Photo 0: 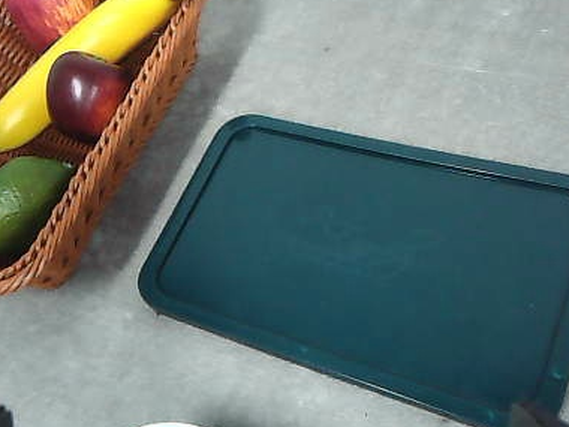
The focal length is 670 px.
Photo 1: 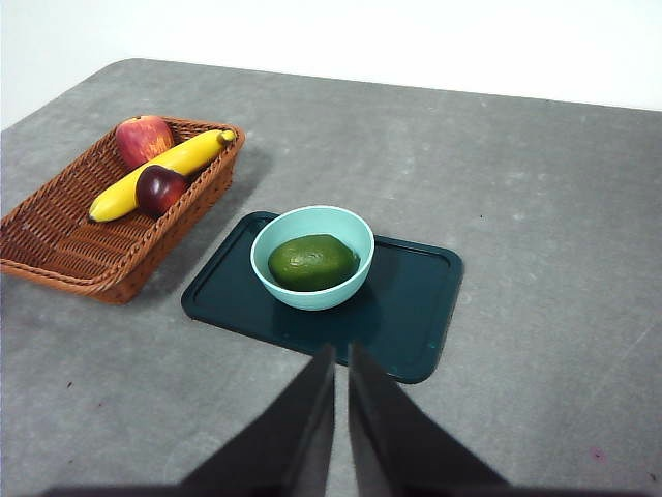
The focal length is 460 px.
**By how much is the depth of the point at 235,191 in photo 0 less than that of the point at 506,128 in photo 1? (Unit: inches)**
7.5 inches

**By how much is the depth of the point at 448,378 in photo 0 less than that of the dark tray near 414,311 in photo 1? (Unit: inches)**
3.4 inches

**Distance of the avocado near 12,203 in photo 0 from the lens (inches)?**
17.3 inches

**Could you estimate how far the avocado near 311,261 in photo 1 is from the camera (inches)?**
18.0 inches

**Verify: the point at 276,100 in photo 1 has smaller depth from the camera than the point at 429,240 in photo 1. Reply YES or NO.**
NO

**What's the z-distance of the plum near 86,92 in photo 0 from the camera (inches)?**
18.4 inches

